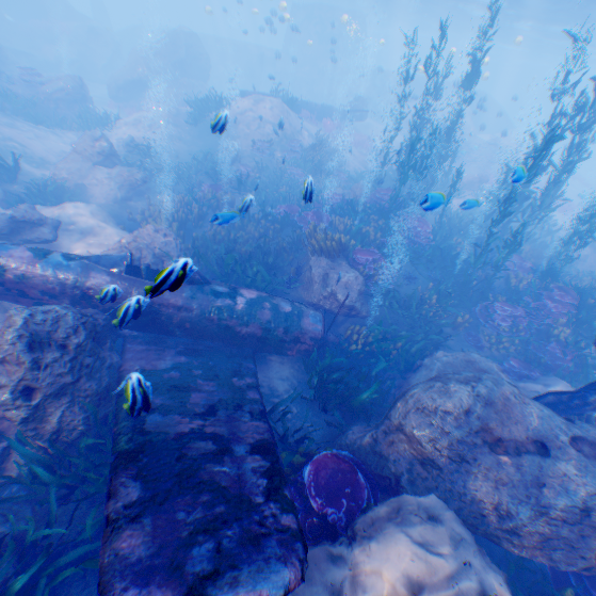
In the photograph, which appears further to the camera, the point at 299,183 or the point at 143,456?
the point at 299,183

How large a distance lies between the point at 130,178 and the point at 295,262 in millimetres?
7716

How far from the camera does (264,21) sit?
25.6 m

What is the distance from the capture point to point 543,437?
575cm

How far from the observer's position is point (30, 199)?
41.0ft

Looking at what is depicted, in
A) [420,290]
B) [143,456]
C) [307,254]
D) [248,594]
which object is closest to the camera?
[248,594]

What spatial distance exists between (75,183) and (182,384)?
11472mm

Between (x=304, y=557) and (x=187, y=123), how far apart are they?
69.7 feet

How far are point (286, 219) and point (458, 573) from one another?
12571 mm

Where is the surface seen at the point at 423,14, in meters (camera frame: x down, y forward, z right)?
(-34.40, 41.00, 15.38)

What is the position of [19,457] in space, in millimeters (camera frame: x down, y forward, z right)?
(2695, 5952, -4662)

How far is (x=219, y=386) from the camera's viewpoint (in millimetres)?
6617

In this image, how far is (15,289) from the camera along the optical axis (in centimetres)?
725

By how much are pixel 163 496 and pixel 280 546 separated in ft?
4.84

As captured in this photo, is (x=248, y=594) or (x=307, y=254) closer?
(x=248, y=594)

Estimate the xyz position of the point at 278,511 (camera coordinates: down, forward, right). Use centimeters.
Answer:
(231, 369, -20)

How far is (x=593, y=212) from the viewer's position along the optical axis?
11101 millimetres

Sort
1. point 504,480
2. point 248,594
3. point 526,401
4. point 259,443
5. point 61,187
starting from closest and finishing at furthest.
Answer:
1. point 248,594
2. point 259,443
3. point 504,480
4. point 526,401
5. point 61,187

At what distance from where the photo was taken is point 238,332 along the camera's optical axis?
8195mm

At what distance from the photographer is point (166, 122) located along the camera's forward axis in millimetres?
19949

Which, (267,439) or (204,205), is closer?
(267,439)

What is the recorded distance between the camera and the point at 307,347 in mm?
8721

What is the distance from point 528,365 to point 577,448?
17.0 feet
